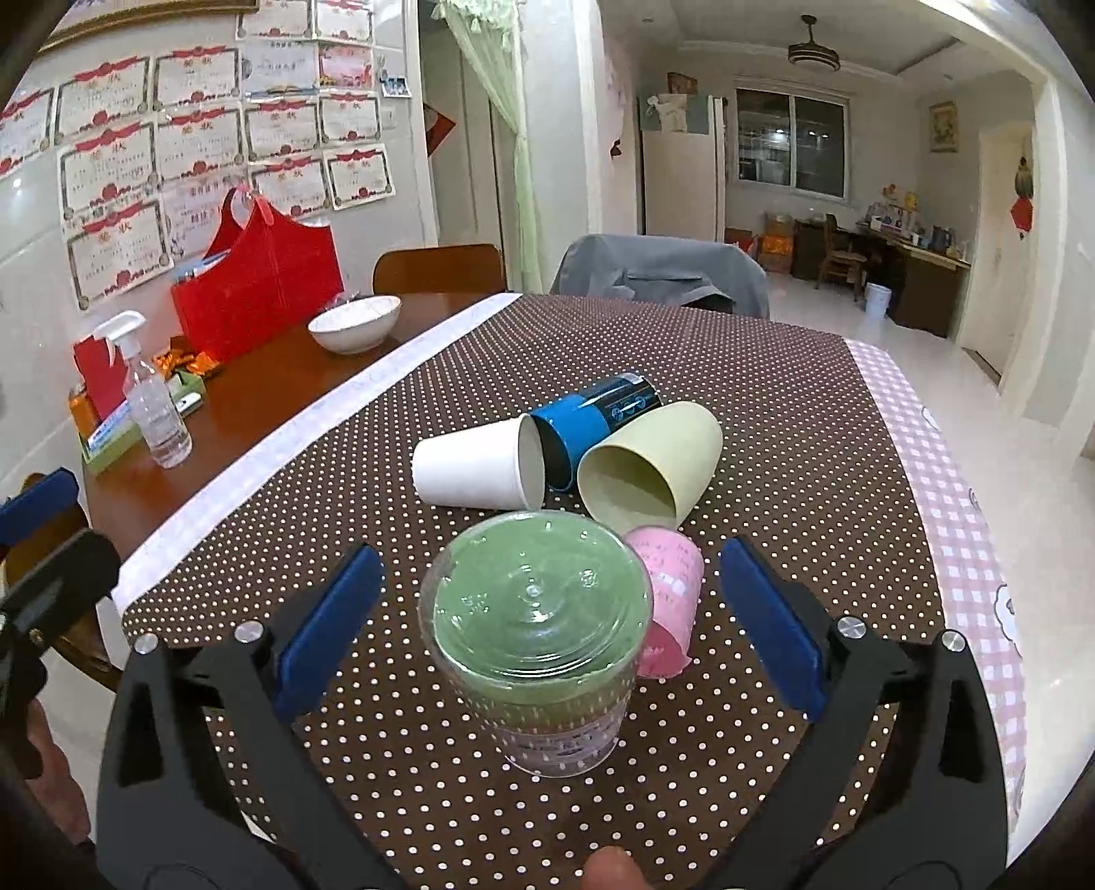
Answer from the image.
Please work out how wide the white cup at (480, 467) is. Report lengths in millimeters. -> 60 millimeters
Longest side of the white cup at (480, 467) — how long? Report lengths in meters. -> 0.100 meters
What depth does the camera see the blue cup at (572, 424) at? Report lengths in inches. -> 12.2 inches
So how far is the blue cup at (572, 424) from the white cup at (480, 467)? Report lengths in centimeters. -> 7.4 centimeters
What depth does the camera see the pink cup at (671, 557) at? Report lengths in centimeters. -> 21.0 centimeters
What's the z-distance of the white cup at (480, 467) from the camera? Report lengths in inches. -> 11.5 inches
